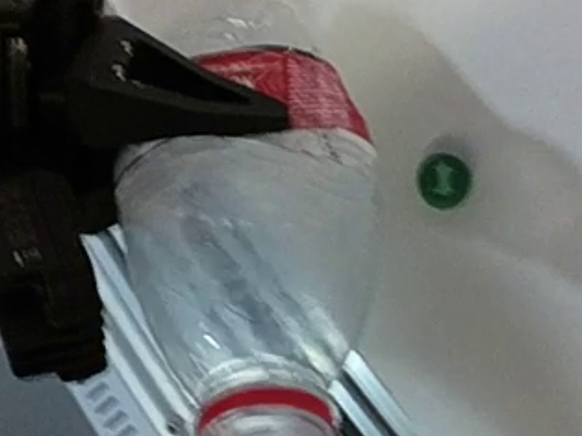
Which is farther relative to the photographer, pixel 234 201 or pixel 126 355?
pixel 126 355

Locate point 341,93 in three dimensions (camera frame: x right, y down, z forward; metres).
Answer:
(0.019, -0.048, 0.242)

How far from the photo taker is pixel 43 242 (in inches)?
5.51

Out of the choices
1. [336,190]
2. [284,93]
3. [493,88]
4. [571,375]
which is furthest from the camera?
[493,88]

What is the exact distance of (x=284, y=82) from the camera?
236 mm

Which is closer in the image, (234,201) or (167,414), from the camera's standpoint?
(234,201)

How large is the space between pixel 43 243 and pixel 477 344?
0.842 ft

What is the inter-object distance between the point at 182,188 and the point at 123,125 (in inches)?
1.51

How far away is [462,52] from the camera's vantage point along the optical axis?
1.165ft

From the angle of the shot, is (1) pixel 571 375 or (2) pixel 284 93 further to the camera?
(1) pixel 571 375

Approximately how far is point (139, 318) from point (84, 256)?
0.26 metres

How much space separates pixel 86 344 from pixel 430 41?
28.8 centimetres

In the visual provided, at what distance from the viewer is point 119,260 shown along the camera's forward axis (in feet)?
1.30

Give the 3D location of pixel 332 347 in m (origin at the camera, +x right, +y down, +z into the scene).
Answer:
(0.009, 0.030, 0.145)

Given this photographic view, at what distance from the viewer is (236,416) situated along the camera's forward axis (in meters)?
0.13

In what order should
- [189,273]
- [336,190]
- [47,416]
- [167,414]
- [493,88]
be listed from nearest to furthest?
[189,273] < [336,190] < [493,88] < [167,414] < [47,416]

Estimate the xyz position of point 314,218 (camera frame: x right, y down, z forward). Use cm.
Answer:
(0.6, 0.0, 16.8)

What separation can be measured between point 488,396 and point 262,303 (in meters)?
0.23

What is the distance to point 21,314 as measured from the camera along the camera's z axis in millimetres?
133

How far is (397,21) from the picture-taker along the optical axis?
36.8 centimetres

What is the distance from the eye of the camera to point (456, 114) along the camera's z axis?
351 mm

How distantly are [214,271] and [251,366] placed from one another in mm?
27

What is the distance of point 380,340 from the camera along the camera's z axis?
346 millimetres
